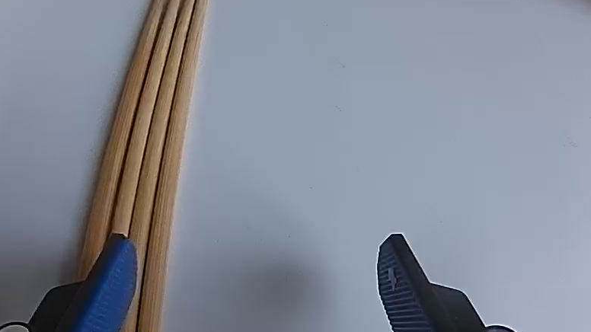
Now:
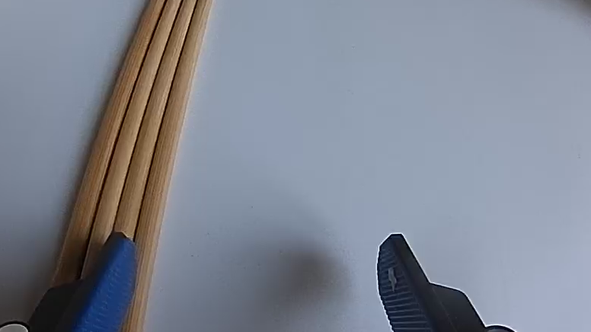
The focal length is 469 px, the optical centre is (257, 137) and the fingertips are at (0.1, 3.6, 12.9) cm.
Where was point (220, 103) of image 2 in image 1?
[217, 127]
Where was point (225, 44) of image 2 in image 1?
[218, 70]
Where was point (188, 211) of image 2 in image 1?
[194, 230]
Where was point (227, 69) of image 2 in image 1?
[221, 94]
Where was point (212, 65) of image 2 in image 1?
[207, 90]
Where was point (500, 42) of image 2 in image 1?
[490, 38]
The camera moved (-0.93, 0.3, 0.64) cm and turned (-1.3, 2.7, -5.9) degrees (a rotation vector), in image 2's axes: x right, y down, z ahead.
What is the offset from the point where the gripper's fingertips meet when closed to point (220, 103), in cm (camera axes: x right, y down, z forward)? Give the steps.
In image 1: (217, 127)
Lens distortion: small
Without the rotation = (217, 127) rotated by (1.3, -2.7, 5.9) degrees = (196, 111)
Parallax in x = 196 - 220 = -24 px
Pixels from centre = 196 - 257 = -61 px
Depth = (focal length * move right - pixels from centre * move ahead) / parallax = (469 * (-0.93) - (-61) * 0.64) / (-24) = (-436.17 - (-39.04)) / (-24) = -397.13 / (-24) = 16.5 cm
Right of the camera = (x - centre x) * depth / focal length = (220 - 257) * 16.5 / 469 = -1.3 cm
Down from the camera = (y - centre y) * depth / focal length = (103 - 137) * 16.5 / 469 = -1.2 cm
From the fingertips = (right, down, depth) - fingertips = (-1.3, -1.2, 16.5) - (0.1, 3.6, 12.9) = (-1.4, -4.8, 3.6) cm
If I closed now, would that point be between the fingertips? no
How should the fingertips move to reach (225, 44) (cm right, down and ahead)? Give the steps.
In image 1: (218, 70)
Lens distortion: small
Without the rotation = (218, 70) rotated by (1.3, -2.7, 5.9) degrees = (203, 54)
Parallax in x = 203 - 225 = -22 px
Pixels from centre = 203 - 257 = -54 px
Depth = (focal length * move right - pixels from centre * move ahead) / parallax = (469 * (-0.93) - (-54) * 0.64) / (-22) = (-436.17 - (-34.56)) / (-22) = -401.61 / (-22) = 18.3 cm
Right of the camera = (x - centre x) * depth / focal length = (225 - 257) * 18.3 / 469 = -1.2 cm
Down from the camera = (y - centre y) * depth / focal length = (44 - 137) * 18.3 / 469 = -3.6 cm
From the fingertips = (right, down, depth) - fingertips = (-1.2, -3.6, 18.3) - (0.1, 3.6, 12.9) = (-1.3, -7.2, 5.4) cm
If I closed now, would that point be between the fingertips? no
